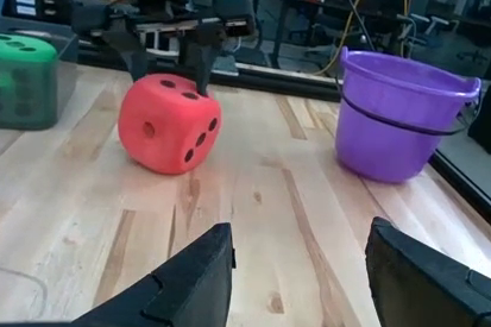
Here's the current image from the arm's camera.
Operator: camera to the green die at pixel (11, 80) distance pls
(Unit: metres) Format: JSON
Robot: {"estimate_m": 0.401}
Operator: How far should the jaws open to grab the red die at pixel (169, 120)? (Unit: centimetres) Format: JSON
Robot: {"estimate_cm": 10.2}
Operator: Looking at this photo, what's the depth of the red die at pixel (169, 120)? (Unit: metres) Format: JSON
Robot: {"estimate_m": 0.371}
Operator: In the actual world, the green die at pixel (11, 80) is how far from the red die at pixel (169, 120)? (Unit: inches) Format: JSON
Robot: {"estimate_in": 7.2}
